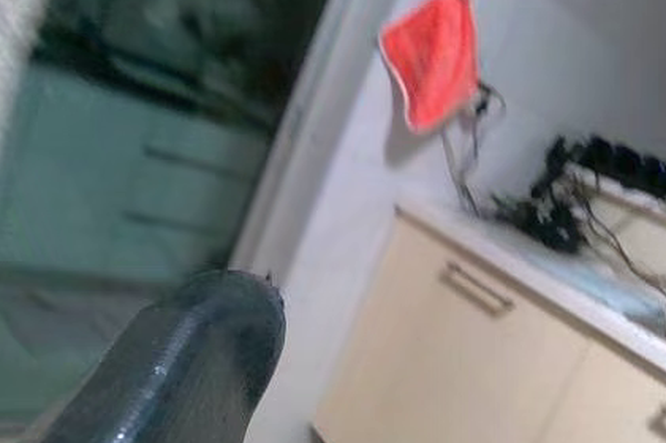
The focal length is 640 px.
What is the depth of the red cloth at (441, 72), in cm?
121.0
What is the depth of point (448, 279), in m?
1.27
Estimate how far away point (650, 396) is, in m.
1.00
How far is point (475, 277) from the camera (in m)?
1.23
